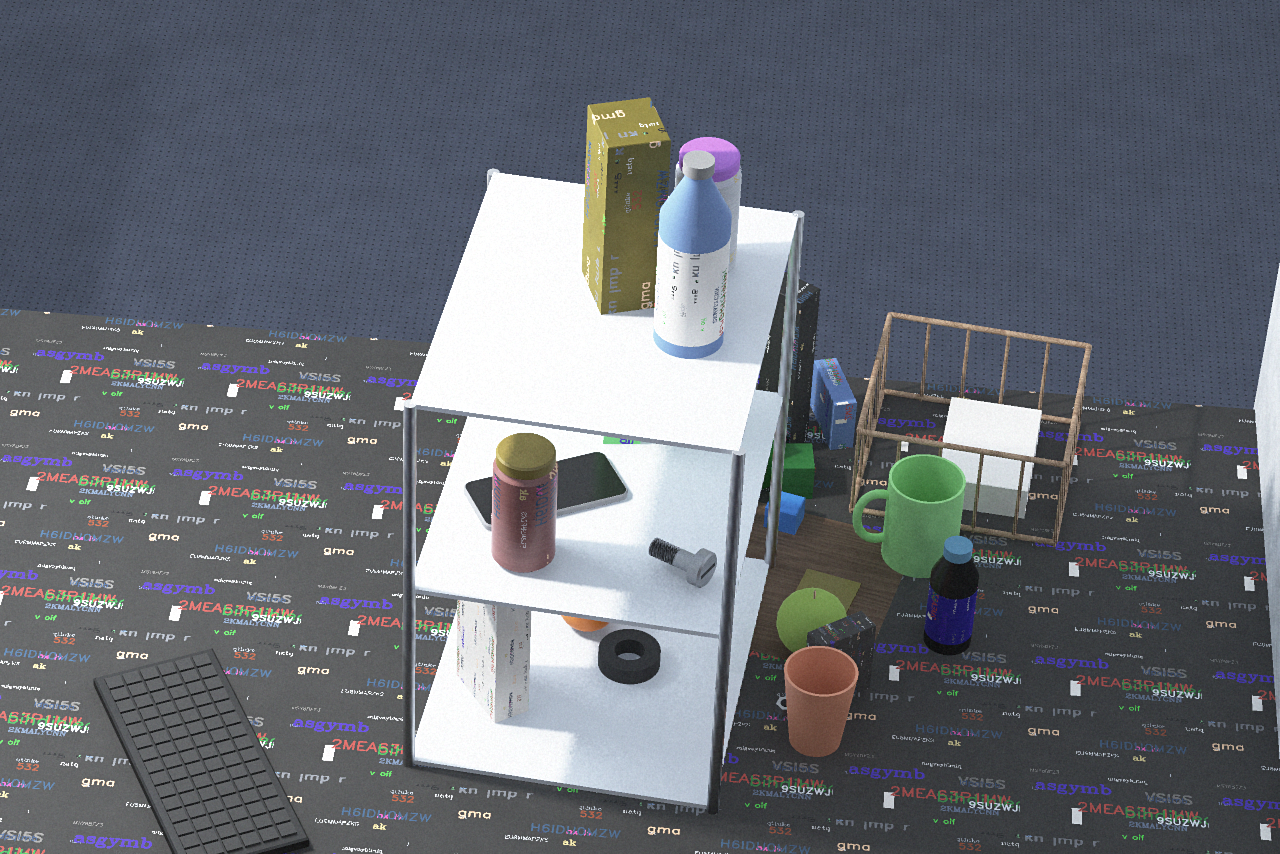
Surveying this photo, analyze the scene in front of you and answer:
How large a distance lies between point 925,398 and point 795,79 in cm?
198.0

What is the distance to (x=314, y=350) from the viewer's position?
449.6 cm

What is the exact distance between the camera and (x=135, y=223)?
5987 mm

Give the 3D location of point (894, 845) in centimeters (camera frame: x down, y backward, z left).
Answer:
(42.1, -391.1, -25.6)

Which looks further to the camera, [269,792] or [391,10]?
[391,10]

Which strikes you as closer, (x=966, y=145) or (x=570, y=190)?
(x=570, y=190)

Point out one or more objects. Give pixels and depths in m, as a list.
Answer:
- box (833,403): 4.355 m

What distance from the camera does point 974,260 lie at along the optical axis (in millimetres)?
6001

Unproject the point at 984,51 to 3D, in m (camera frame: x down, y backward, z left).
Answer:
(-0.624, -6.455, -0.572)

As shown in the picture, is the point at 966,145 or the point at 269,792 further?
the point at 966,145

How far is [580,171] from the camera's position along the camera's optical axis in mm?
6142

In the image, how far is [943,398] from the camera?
4463 millimetres

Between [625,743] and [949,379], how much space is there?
187.2 cm

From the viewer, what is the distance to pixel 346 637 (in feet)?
13.510

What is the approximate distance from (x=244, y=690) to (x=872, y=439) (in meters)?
0.807

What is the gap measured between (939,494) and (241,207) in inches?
80.99

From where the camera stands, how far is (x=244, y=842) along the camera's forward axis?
3.853 m

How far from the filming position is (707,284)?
12.116 feet
